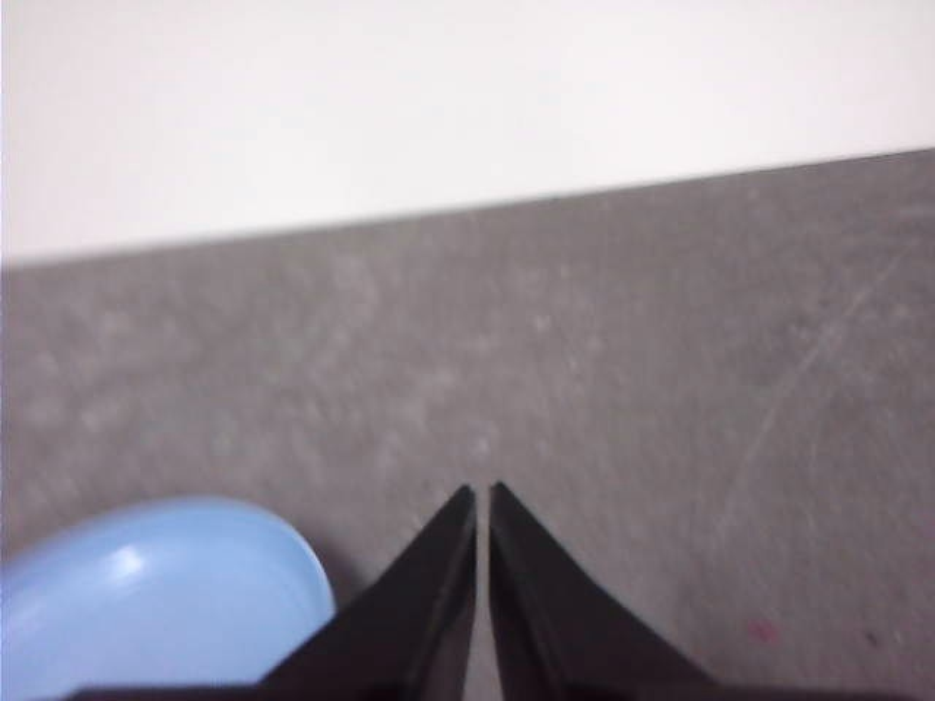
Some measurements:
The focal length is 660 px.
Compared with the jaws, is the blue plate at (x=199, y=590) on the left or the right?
Left, judging by the image.
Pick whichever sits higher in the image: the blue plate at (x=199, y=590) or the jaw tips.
The jaw tips are higher in the image.
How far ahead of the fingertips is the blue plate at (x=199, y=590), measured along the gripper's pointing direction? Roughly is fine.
15 cm along the approach axis.
